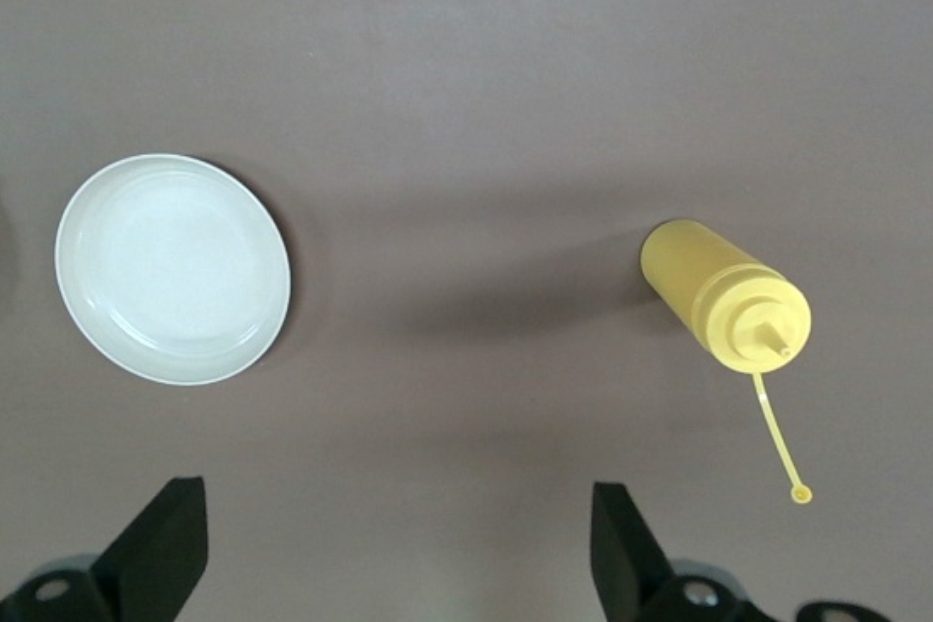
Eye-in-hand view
width check, the cream-white plate vs 4 in: is it wider
Yes.
